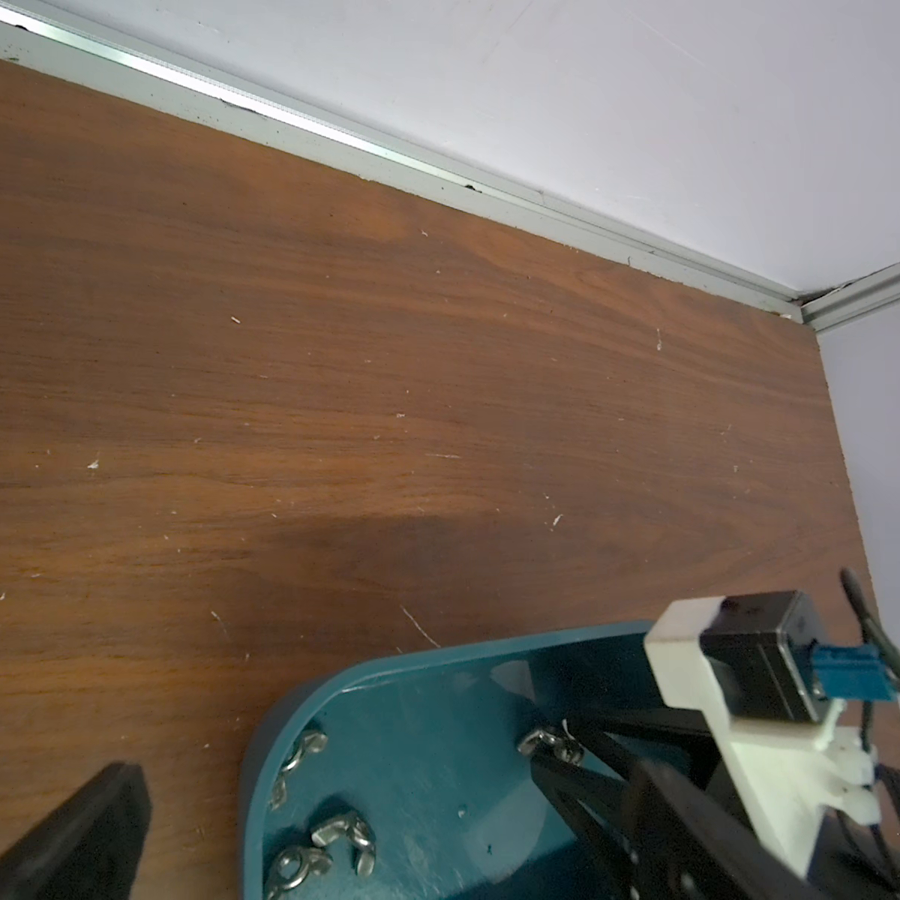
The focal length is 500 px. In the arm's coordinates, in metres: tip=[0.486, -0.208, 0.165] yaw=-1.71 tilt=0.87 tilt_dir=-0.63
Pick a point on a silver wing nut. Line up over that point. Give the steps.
Silver wing nut: at (548, 745)
Spot straight below the gripper: (218, 699)
Offset right in the image: about 0.179 m
Offset up in the image: about -0.031 m
Image right, in the arm's axes = (cos(yaw), sin(yaw)) = (cos(-1.71), sin(-1.71)) = (-0.139, -0.990)
Image up, in the arm's axes = (-sin(yaw), cos(yaw)) = (0.990, -0.139)
Move = offset right * image right + offset up * image up = 0.179 * (-0.139, -0.990) + (-0.031) * (0.990, -0.139) = (-0.056, -0.173) m
New position = tip + move = (0.486, -0.208) + (-0.056, -0.173) = (0.430, -0.381) m
Distance to move = sqrt((-0.056)^2 + (-0.173)^2) = 0.182 m
Lined up before the move (within 0.02 m)? 0.182 >= 0.02, so no
